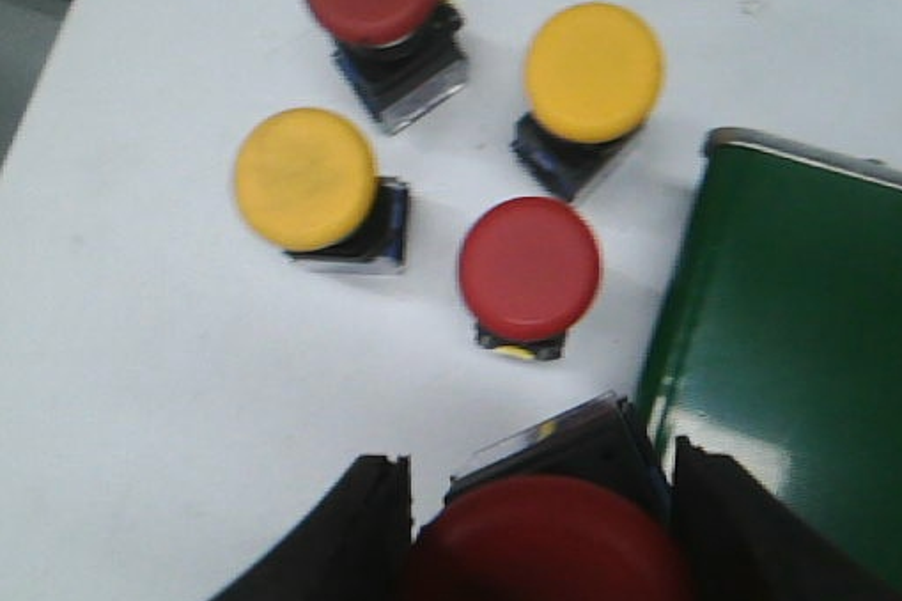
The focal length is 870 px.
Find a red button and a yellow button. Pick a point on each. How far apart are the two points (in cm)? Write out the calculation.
Red button: pixel (530, 254), depth ≈ 22.9 cm
Yellow button: pixel (307, 162), depth ≈ 23.2 cm
Offset across the image ≈ 6.4 cm
Depth offset = 23.2 − 22.9 = 0.3 cm
Distance = √(offset across the image² + depth offset²) = √(6.4² + 0.3²) = 6.4 cm
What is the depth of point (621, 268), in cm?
30.5
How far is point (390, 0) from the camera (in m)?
0.238
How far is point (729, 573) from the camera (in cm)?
9.1
